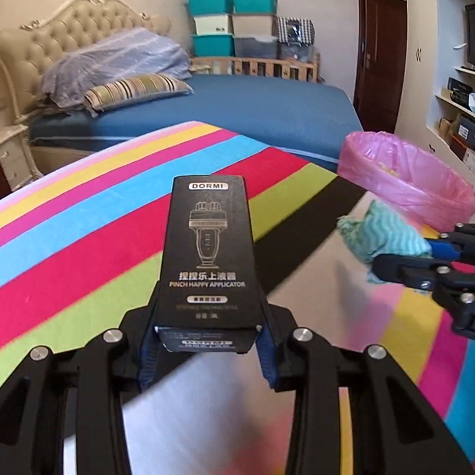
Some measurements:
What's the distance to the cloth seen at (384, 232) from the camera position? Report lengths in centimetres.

about 12.2cm

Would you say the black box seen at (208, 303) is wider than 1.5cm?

yes

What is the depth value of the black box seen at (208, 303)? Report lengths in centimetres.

about 8.7cm

